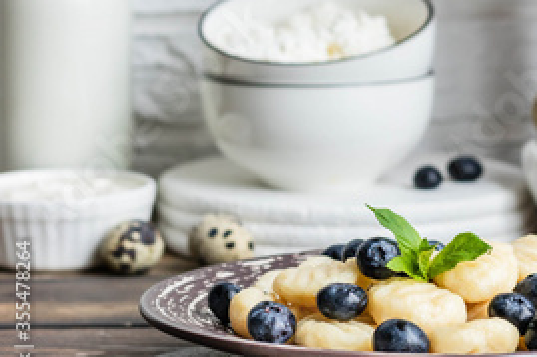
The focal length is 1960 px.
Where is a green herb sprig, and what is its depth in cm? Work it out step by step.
Location: (424, 250)
Edge pixels: (368, 208), (488, 252)
Span in pixels = sqrt((488 - 368)^2 + (252 - 208)^2) = 128 px
True span ≈ 5.1 cm
Depth = focal length * true span / span in pixels = 1960 * 5.1 / 128 = 78.1 cm
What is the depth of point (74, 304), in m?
0.94
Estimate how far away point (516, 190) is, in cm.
104.6
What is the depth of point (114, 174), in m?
1.05
